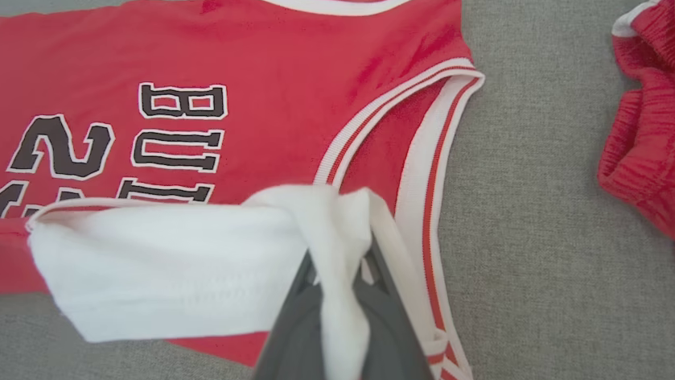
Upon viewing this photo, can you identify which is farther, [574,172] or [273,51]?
[273,51]

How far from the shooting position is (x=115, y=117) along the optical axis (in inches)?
9.83

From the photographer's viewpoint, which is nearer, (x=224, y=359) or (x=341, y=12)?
(x=224, y=359)

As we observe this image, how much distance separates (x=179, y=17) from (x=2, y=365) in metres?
0.232

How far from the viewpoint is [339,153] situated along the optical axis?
0.198m

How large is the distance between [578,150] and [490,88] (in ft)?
0.169

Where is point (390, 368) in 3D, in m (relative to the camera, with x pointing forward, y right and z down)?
(0.063, 0.008, 0.028)

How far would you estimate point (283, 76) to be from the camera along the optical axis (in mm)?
229

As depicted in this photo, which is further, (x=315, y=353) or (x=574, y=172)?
(x=574, y=172)

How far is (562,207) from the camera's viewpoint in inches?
6.55

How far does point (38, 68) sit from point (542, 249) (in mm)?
354

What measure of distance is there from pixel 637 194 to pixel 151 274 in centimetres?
17.0

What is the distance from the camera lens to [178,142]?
229mm

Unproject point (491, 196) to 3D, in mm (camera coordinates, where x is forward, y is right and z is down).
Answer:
(175, 70, 3)

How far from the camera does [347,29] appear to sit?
0.748 ft

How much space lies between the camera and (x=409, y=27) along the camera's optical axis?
0.214 metres

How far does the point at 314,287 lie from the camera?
0.078 meters

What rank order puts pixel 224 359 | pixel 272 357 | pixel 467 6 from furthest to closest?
1. pixel 467 6
2. pixel 224 359
3. pixel 272 357

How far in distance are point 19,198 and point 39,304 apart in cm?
7.1

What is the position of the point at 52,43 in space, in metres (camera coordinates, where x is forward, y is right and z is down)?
(0.302, -0.216, -0.111)

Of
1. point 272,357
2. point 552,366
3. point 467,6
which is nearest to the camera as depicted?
point 272,357

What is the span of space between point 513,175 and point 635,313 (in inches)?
2.86

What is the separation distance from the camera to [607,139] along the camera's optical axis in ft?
0.518
